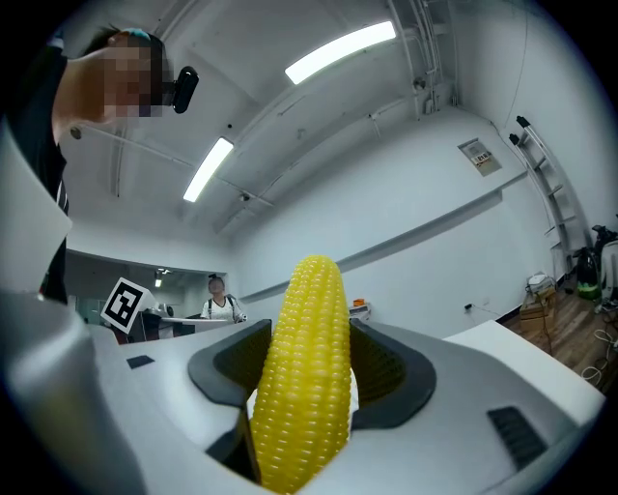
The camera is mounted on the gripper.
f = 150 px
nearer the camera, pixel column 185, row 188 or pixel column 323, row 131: pixel column 323, row 131
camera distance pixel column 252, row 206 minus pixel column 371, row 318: 1.15 metres
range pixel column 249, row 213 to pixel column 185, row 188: 1.39 metres
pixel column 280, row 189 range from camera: 2.60 metres
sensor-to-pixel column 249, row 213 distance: 2.97 metres
